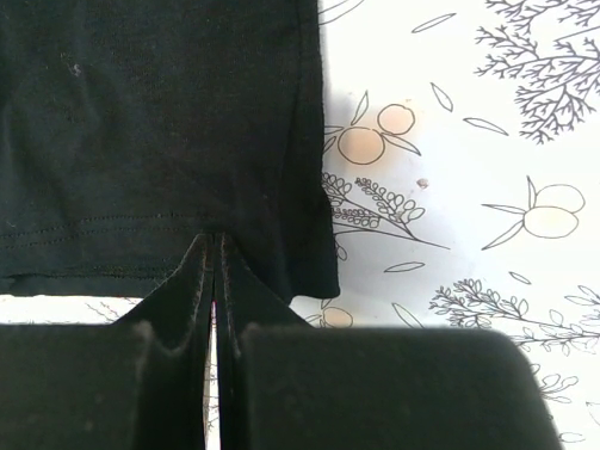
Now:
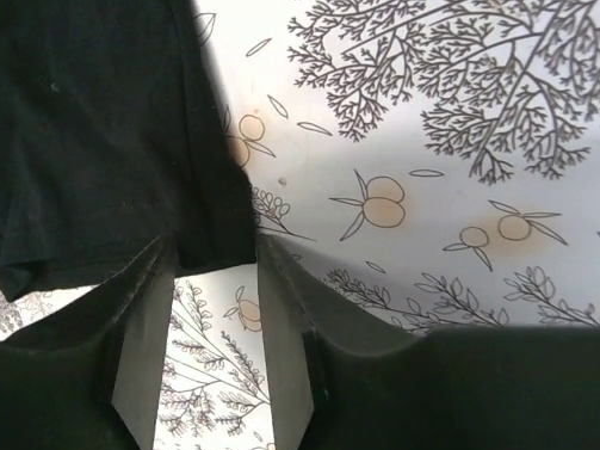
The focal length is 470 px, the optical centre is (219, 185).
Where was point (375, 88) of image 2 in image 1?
[587, 85]
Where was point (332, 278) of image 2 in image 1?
[458, 288]
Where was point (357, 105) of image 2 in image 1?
[555, 103]
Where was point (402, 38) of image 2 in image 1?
out of view
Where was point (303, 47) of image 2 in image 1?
[501, 28]
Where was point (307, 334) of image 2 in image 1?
on the gripper
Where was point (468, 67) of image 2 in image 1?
out of view
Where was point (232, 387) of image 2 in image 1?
hidden
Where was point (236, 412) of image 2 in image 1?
hidden
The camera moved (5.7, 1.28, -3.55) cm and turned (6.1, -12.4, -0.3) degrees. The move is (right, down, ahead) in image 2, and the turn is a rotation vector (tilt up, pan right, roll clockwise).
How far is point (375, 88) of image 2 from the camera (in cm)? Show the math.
Same point in image 1: (587, 85)
Lens distortion: small
With the camera's turn undone = (587, 85) rotated by (-6.1, 12.4, 0.3) degrees = (778, 122)
Parallax in x = 778 - 375 = 403 px
Pixels from centre = 778 - 219 = 559 px
Depth = (focal length × move right - pixels from centre × move ahead) / parallax = (470 × 5.7 - 559 × (-3.55)) / 403 = (2679 - (-1984.45)) / 403 = 4663.45 / 403 = 11.6 cm
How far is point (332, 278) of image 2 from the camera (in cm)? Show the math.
Same point in image 1: (458, 288)
Lens distortion: small
With the camera's turn undone = (458, 288) rotated by (-6.1, 12.4, 0.3) degrees = (615, 365)
Parallax in x = 615 - 332 = 283 px
Pixels from centre = 615 - 219 = 396 px
Depth = (focal length × move right - pixels from centre × move ahead) / parallax = (470 × 5.7 - 396 × (-3.55)) / 283 = (2679 - (-1405.8)) / 283 = 4084.8 / 283 = 14.4 cm
